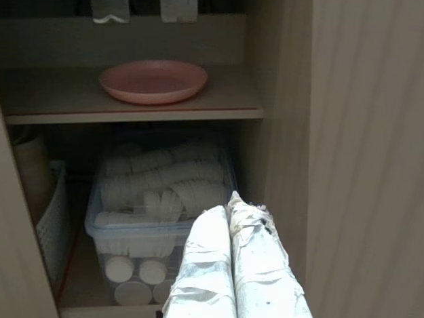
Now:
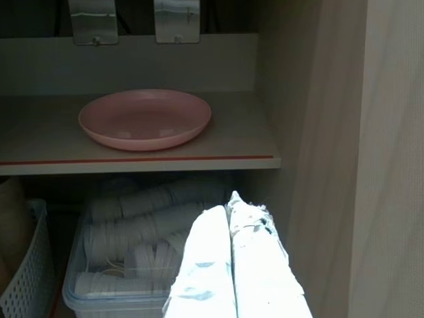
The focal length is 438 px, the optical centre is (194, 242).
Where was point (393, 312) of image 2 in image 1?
[333, 188]
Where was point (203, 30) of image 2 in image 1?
[200, 12]
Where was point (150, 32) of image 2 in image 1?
[156, 12]
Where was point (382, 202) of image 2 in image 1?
[324, 111]
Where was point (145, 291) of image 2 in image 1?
[154, 223]
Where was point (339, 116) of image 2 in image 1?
[299, 58]
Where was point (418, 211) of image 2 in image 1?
[343, 108]
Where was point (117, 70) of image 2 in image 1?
[128, 45]
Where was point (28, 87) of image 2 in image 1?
[53, 60]
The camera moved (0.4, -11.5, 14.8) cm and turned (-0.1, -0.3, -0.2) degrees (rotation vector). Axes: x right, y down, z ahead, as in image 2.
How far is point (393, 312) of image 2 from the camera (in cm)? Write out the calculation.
In image 1: (333, 188)
Lens distortion: small
Corrected for the turn = (333, 188) rotated by (0.1, 0.3, 0.2) degrees = (336, 188)
Parallax in y = 188 − 312 = -124 px
Pixels from centre = 188 − 242 = -54 px
Depth = (focal length × move down − pixels from centre × move ahead) ÷ parallax = (438 × (-11.5) − (-54) × 14.8) ÷ (-124) = (-5037 − (-799.2)) ÷ (-124) = -4237.8 ÷ (-124) = 34.2 cm
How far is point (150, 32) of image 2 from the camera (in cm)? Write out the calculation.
In image 1: (156, 12)
Lens distortion: small
Corrected for the turn = (156, 12) rotated by (0.1, 0.3, 0.2) degrees = (159, 11)
Parallax in y = 11 − 32 = -21 px
Pixels from centre = 11 − 242 = -231 px
Depth = (focal length × move down − pixels from centre × move ahead) ÷ parallax = (438 × (-11.5) − (-231) × 14.8) ÷ (-21) = (-5037 − (-3418.8)) ÷ (-21) = -1618.2 ÷ (-21) = 77.1 cm
